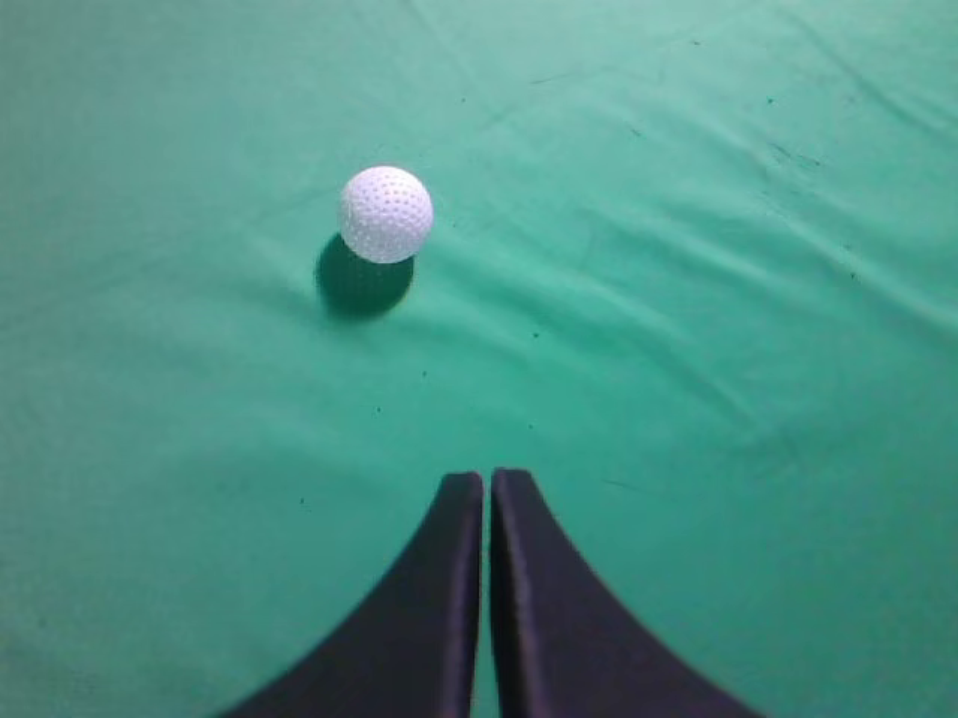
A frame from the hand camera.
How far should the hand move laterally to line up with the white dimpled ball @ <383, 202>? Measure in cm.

It comes to 4.1 cm left.

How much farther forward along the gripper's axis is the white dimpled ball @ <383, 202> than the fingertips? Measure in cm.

That'd be 18.7 cm.

